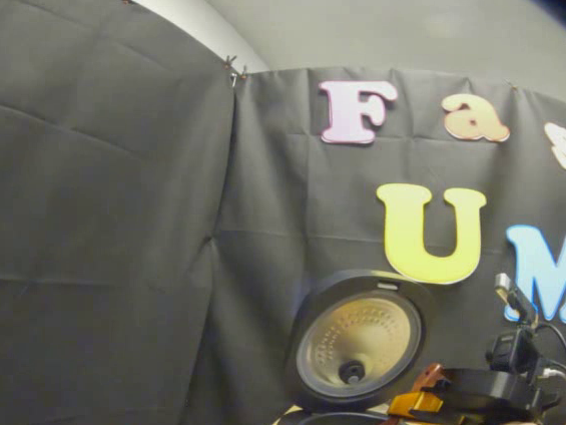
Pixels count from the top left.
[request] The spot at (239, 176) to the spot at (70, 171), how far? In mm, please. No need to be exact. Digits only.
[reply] 673
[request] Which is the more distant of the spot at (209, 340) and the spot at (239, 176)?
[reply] spot at (239, 176)
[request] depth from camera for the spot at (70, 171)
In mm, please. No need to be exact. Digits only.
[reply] 633
